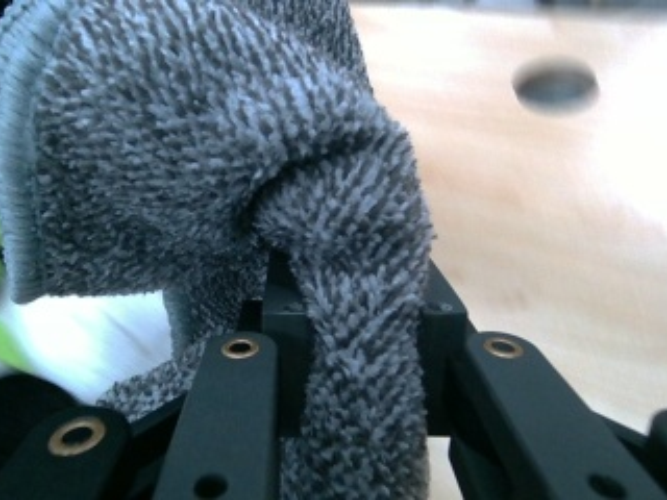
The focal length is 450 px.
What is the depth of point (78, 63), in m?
0.072
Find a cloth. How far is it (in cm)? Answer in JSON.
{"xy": [178, 136], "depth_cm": 7.5}
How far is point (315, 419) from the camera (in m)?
0.075
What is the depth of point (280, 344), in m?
0.077
